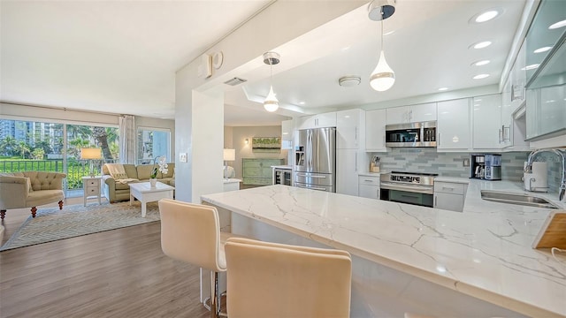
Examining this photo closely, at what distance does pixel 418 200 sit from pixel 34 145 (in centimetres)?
838

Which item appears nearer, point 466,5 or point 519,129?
point 466,5

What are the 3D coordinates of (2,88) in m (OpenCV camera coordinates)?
(-4.87, -1.22, 3.81)

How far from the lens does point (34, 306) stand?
1.72 meters

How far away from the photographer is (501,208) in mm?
1456

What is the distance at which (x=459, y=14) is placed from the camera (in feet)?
5.05

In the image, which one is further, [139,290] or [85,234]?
[85,234]

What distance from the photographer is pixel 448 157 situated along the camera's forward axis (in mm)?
3545

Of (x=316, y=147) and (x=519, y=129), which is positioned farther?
(x=316, y=147)

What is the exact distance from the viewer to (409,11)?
1191mm

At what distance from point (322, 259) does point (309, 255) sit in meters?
0.04

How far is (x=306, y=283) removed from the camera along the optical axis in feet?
2.15

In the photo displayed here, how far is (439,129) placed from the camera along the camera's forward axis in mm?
3361

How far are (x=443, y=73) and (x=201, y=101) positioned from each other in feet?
9.62

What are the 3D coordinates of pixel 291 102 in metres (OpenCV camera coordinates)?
(0.16, -1.09, 4.27)

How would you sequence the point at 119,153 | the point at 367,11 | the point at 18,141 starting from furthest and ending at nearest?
1. the point at 119,153
2. the point at 18,141
3. the point at 367,11

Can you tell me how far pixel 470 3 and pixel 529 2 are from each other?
0.32 meters

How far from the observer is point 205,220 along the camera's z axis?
1.15 metres

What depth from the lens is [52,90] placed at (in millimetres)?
3918

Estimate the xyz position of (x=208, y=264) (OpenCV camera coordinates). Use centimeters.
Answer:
(-40, 57, 118)

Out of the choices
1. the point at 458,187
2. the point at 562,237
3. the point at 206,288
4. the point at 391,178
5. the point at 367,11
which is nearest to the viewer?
the point at 562,237

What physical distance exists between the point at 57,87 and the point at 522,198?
647cm

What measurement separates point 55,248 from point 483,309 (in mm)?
4117
